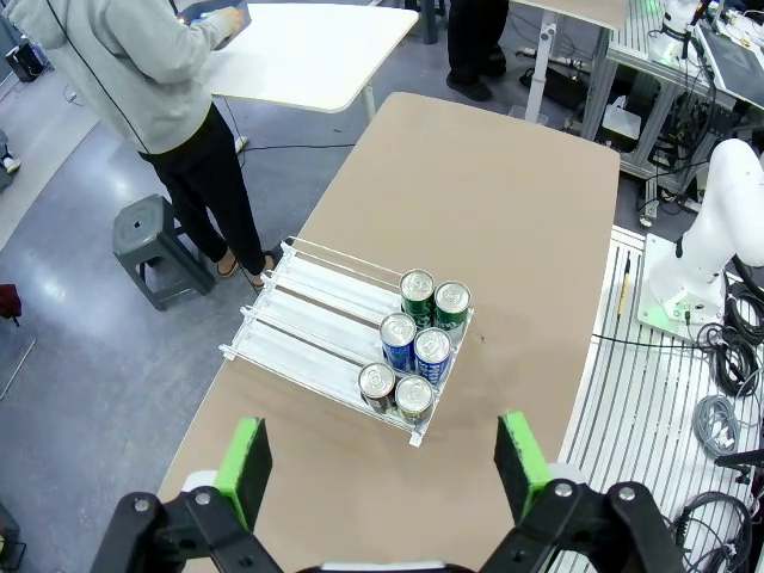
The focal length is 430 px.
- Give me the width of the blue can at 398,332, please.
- 4.1 centimetres.
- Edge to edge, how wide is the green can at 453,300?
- 4.4 centimetres.
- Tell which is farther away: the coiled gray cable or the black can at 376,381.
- The coiled gray cable.
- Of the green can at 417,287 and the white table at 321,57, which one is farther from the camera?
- The white table.
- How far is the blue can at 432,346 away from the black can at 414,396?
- 7.2 centimetres.
